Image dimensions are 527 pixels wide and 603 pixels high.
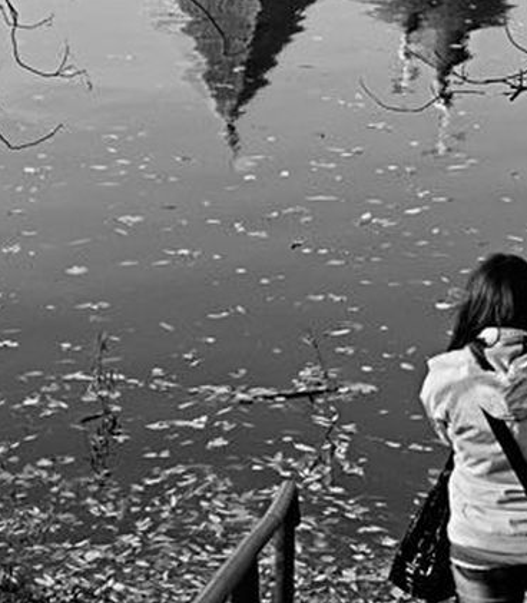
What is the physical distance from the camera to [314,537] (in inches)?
410

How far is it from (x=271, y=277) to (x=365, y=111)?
472 centimetres

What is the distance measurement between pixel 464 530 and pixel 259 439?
19.5ft

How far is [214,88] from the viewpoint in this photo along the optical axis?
63.0 ft

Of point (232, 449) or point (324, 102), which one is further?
point (324, 102)

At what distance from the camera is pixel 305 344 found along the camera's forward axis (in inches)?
509

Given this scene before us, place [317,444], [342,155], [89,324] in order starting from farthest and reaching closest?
[342,155]
[89,324]
[317,444]

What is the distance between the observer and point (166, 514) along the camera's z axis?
10.7 metres

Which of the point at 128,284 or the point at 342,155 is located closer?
the point at 128,284

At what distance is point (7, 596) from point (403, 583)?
3410 mm

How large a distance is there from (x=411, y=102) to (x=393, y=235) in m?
3.69

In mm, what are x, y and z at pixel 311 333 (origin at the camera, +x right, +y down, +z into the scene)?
(297, 195, 13107)

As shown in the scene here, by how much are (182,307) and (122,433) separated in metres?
2.19

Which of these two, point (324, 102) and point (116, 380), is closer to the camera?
point (116, 380)

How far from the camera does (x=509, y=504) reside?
18.2ft

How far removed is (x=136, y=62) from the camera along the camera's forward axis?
20.5 meters

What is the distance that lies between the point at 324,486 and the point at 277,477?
0.26 metres

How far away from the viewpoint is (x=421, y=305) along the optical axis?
44.3ft

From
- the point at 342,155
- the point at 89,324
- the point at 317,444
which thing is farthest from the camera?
the point at 342,155

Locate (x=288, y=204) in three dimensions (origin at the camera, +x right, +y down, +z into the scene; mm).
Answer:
(188, -729, 15881)

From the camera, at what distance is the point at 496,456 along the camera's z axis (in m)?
5.52

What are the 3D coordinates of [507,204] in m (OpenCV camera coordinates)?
(1.79, -0.72, 15.49)

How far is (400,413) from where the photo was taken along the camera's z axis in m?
11.8
